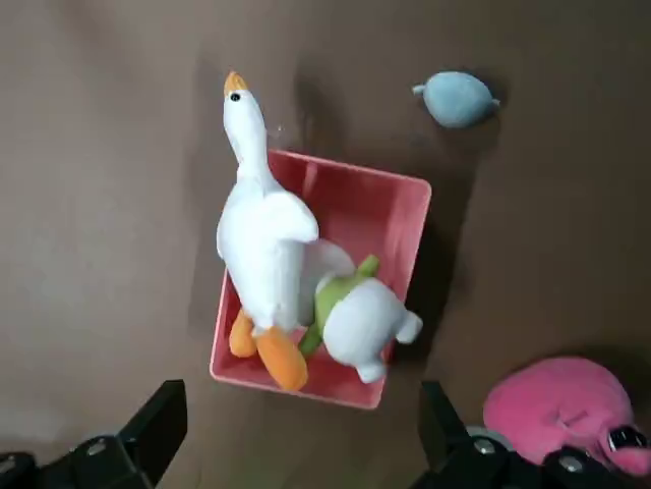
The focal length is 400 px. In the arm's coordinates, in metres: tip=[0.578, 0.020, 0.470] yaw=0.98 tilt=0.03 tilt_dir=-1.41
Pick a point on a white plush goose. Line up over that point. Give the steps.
White plush goose: pixel (265, 228)
Where the gripper would land: (329, 244)
Error right in the image: about -0.065 m
Error up in the image: about 0.036 m
Image right, in the arm's axes = (cos(yaw), sin(yaw)) = (cos(0.98), sin(0.98)) = (0.557, 0.830)
Image up, in the arm's axes = (-sin(yaw), cos(yaw)) = (-0.830, 0.557)
Move = error right * image right + error up * image up = -0.065 * (0.557, 0.830) + 0.036 * (-0.830, 0.557) = (-0.066, -0.034) m
Goal = tip + move = (0.578, 0.020) + (-0.066, -0.034) = (0.512, -0.014) m
Length of the move = sqrt((-0.066)^2 + (-0.034)^2) = 0.074 m
Lined up before the move (within 0.02 m)? 0.074 >= 0.02, so no
